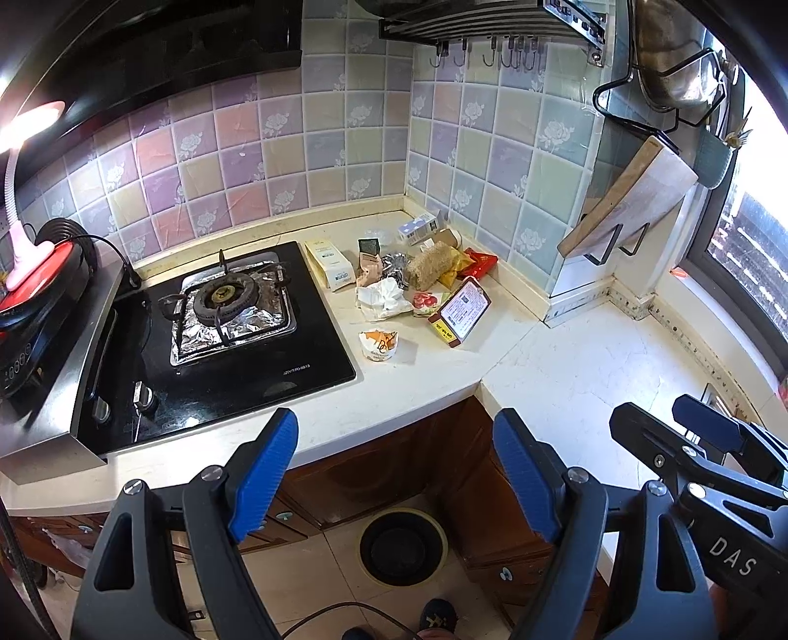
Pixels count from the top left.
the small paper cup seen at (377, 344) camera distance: 41 cm
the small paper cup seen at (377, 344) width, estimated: 5 cm
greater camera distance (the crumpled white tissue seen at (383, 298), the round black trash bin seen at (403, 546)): the round black trash bin
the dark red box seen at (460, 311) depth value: 45 cm
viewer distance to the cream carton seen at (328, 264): 52 cm
